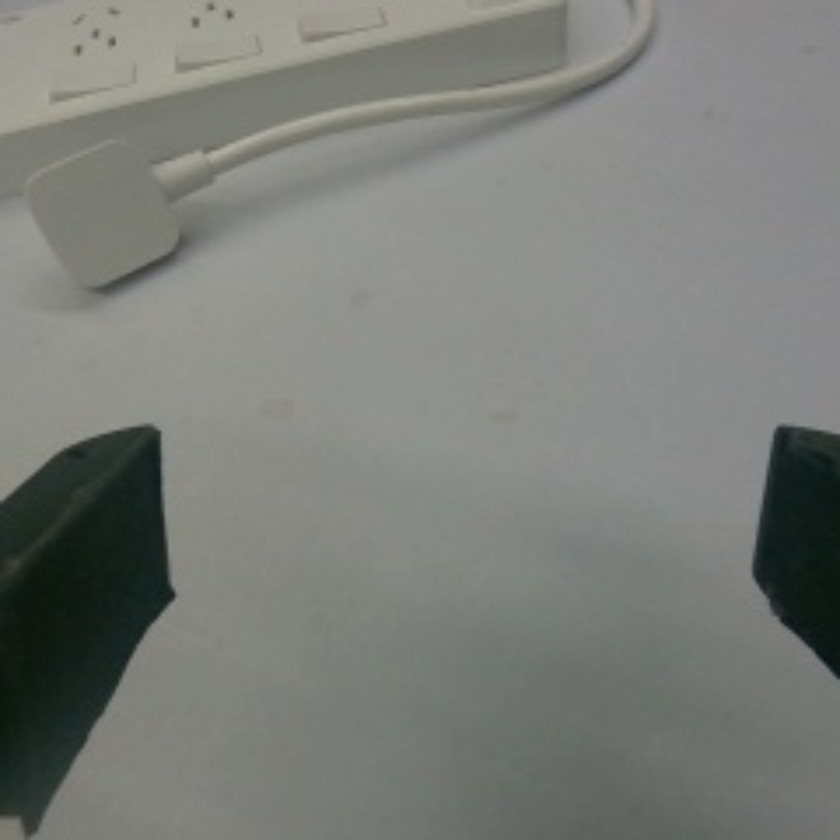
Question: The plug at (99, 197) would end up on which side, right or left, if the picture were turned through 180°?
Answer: right

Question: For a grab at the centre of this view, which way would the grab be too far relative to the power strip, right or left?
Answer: right

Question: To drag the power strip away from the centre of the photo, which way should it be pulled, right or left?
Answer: left

